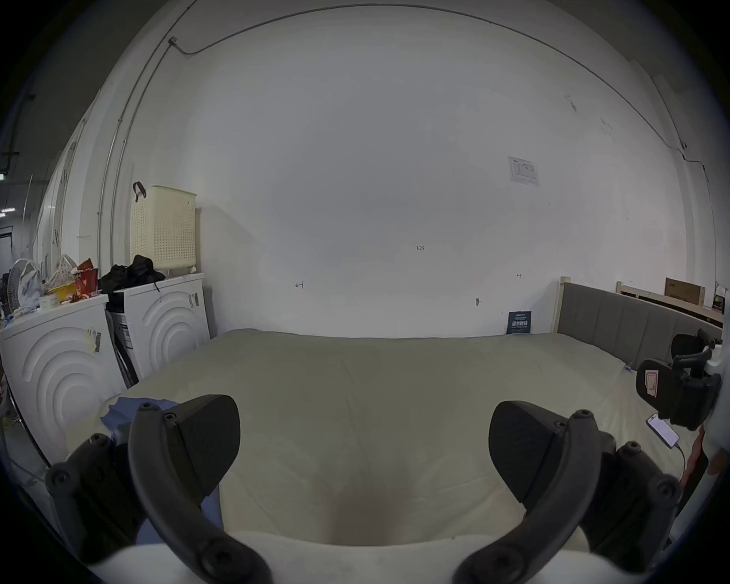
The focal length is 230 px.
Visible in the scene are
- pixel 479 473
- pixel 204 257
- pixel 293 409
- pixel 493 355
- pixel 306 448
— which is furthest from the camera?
pixel 204 257

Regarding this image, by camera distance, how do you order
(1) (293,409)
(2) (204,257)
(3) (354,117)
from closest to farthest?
1. (1) (293,409)
2. (3) (354,117)
3. (2) (204,257)

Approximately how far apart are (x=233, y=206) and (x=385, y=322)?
1114 mm

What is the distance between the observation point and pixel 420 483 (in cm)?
31.5

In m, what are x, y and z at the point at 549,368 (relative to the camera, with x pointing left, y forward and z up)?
(-0.728, 0.654, -0.297)

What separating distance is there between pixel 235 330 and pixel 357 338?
0.694 metres

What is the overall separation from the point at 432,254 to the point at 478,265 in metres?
0.268

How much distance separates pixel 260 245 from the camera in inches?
45.32

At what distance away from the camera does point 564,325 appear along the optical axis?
3.165ft

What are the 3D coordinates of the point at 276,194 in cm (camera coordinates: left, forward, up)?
(48.8, 110.4, 53.9)

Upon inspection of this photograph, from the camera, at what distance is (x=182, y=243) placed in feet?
3.206

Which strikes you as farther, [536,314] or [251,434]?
[536,314]

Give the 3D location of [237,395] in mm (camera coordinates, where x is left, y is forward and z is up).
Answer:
(393, 570, -315)

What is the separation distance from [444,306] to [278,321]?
92.2 cm

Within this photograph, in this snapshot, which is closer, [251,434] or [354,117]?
[251,434]

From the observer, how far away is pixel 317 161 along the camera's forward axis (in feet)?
3.494

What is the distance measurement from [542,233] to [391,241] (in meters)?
0.936

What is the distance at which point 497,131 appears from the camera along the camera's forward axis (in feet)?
3.155

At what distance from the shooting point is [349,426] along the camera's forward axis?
48.8cm

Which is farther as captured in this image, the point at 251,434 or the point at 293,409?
the point at 293,409

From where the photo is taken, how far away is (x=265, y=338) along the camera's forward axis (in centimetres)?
105.4

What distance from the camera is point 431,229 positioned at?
1089 millimetres

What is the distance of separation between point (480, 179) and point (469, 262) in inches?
18.63
